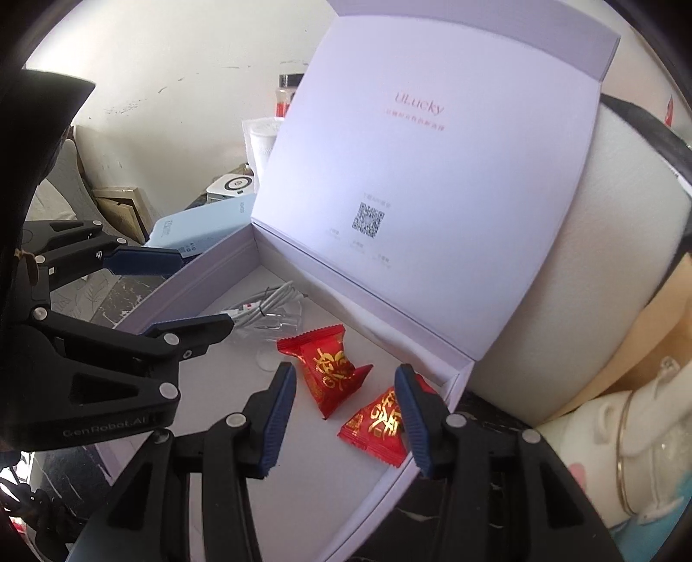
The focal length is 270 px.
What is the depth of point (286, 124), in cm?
18.7
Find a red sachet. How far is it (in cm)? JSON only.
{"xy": [332, 377], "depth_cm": 17.2}
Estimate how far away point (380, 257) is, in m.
0.175
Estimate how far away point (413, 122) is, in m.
0.140
